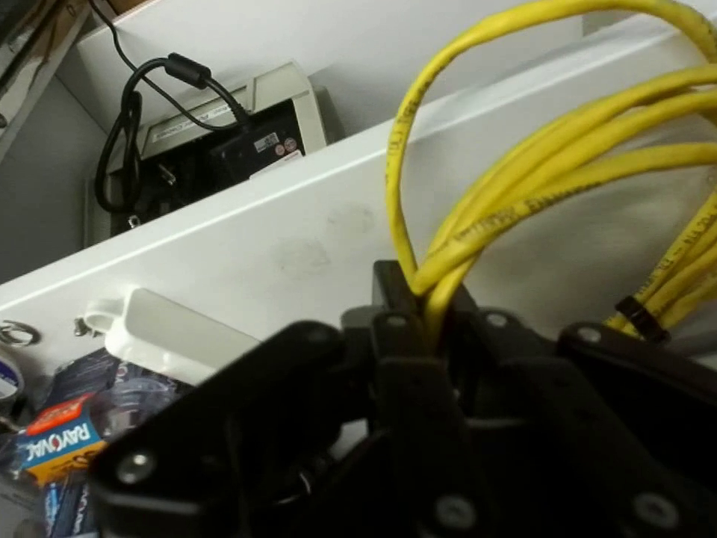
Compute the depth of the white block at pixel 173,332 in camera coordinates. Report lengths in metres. 0.224
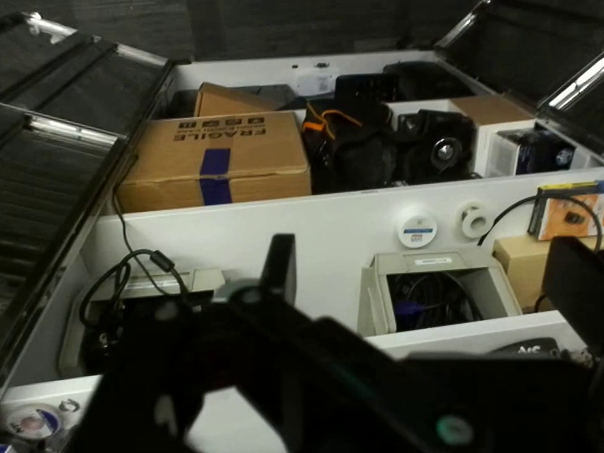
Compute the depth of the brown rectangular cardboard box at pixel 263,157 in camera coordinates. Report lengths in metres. 0.858
